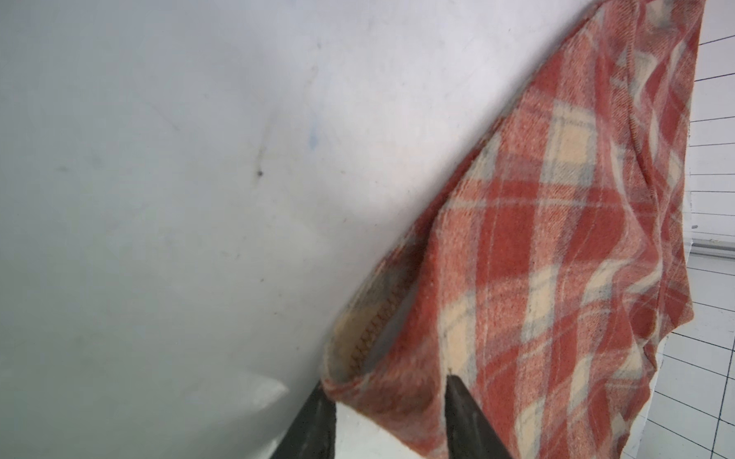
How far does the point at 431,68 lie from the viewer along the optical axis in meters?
0.106

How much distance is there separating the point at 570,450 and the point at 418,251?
0.847 ft

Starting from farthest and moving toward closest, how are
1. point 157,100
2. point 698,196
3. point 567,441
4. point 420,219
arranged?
1. point 698,196
2. point 567,441
3. point 420,219
4. point 157,100

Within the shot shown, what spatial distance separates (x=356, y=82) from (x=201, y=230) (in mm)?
61

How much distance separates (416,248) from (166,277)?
8.1 cm

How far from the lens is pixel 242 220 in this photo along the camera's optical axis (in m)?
0.076

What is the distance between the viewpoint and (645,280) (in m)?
0.269

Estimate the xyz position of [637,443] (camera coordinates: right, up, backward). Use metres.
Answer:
(0.552, -0.409, -0.538)

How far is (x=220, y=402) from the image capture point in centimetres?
7.9

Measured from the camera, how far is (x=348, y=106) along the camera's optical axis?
8.9 cm

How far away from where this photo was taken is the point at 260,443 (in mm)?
88

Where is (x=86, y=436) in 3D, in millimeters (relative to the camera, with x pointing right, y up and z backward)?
(-63, -43, -64)

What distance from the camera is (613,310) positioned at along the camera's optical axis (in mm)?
246

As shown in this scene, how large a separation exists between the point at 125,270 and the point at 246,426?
0.178 ft

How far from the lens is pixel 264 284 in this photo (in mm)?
82

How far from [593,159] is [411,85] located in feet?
0.500

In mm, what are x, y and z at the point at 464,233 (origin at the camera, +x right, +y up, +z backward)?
(43, -2, -120)

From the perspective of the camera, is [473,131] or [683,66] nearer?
[473,131]

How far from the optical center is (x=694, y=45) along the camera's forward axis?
0.940 feet

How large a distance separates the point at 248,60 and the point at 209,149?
2.4cm

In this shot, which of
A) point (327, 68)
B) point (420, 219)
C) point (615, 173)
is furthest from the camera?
point (615, 173)

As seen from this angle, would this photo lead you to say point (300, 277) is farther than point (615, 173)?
No
